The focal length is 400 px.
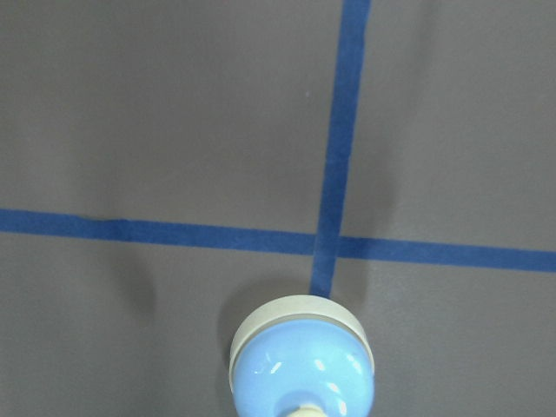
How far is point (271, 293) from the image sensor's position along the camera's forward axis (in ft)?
0.611

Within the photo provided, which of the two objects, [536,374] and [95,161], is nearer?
[95,161]

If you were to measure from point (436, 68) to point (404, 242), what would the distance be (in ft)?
0.243

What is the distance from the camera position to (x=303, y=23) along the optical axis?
0.493ft

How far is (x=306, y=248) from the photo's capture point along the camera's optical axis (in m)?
0.180

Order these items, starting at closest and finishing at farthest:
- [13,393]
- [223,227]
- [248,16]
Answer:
1. [248,16]
2. [223,227]
3. [13,393]

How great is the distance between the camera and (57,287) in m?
0.181

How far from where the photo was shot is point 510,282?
0.189m

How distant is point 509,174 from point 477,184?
1.4 cm

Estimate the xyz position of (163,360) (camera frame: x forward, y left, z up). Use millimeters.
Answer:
(196, 55, -73)

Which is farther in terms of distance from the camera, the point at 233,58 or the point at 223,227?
the point at 223,227

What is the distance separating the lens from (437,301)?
0.625 ft

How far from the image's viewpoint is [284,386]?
16.1cm

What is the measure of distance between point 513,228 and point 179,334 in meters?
0.161

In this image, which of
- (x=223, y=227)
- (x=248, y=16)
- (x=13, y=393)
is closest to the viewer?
(x=248, y=16)

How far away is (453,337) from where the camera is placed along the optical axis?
197mm

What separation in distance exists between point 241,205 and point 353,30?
8.2 centimetres

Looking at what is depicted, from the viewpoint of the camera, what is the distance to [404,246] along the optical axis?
181 mm

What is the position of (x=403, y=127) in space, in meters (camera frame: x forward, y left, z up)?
(0.164, -0.051, 0.034)

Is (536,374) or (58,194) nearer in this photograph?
(58,194)

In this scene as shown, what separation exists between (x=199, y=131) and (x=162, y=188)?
0.096 feet

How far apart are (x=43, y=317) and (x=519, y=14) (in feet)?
0.779

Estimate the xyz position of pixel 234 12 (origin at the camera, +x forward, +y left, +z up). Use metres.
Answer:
(0.148, 0.016, 0.073)
